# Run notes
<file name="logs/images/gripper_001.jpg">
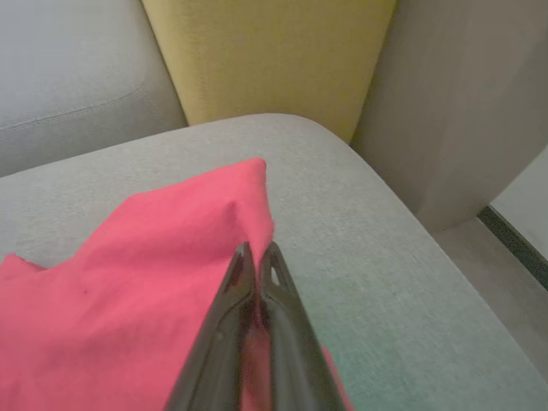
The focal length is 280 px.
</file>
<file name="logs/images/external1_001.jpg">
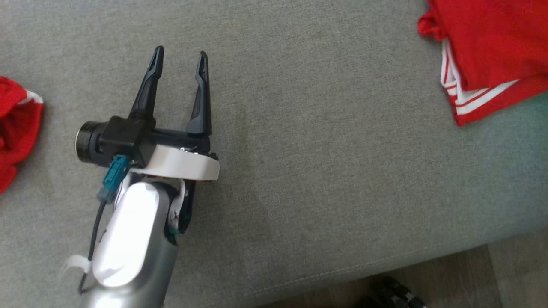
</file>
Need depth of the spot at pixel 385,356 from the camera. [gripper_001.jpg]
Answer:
It's about 16.7 cm away.
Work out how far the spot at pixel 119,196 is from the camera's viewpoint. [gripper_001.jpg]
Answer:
Maybe 23.6 cm.
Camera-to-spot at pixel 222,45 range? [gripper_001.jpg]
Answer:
The camera is 33.9 cm from the spot at pixel 222,45.
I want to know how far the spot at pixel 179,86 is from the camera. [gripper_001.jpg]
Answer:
Around 42.1 cm.
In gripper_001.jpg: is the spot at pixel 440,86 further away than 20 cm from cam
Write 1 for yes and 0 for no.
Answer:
1
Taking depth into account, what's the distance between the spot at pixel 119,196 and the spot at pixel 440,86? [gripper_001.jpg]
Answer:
About 42.2 cm, straight-line.
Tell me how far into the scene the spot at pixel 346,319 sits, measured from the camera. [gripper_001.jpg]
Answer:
Roughly 17.9 cm.
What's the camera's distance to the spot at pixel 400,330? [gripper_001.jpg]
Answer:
It's roughly 17.9 cm from the lens.
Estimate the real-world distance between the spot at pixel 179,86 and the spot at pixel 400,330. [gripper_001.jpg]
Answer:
41.7 cm or so.
